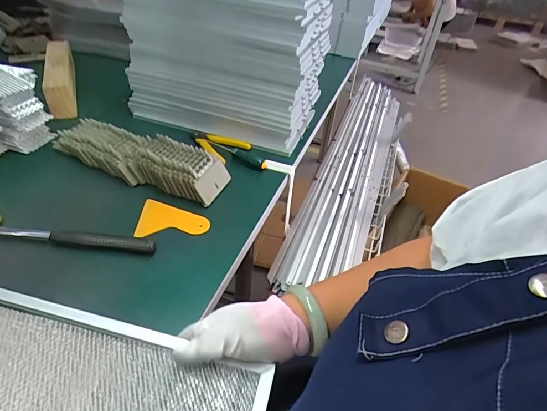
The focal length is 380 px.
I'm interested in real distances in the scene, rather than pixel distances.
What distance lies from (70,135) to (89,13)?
0.504 metres

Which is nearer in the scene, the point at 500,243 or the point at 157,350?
the point at 500,243

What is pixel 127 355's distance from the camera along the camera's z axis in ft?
1.178

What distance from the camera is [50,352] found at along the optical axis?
13.91 inches

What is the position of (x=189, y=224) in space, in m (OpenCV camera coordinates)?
(-0.121, 0.027, 0.547)

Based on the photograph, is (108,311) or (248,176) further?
(248,176)

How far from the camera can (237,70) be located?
2.183 feet

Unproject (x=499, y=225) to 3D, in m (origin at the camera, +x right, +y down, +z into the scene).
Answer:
(0.139, 0.012, 0.238)

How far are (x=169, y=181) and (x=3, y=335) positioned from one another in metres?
0.290

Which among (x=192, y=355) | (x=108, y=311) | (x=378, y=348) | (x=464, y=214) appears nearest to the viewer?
(x=378, y=348)

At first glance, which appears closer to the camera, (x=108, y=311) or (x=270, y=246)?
(x=108, y=311)

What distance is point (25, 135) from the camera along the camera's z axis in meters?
0.628

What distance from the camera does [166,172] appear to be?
1.891 feet

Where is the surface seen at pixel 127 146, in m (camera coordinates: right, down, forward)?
(-0.237, -0.096, 0.618)

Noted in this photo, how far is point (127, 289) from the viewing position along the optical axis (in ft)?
1.585

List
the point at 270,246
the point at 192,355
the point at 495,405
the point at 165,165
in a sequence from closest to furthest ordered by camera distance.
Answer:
the point at 495,405 → the point at 192,355 → the point at 165,165 → the point at 270,246

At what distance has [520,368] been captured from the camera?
17.1 centimetres

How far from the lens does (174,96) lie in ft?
2.431

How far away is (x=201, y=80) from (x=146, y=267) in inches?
15.23

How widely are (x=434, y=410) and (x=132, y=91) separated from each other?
0.736 m

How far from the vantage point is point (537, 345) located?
0.178 meters

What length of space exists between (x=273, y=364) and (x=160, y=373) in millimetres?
104

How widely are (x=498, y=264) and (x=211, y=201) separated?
0.426 meters
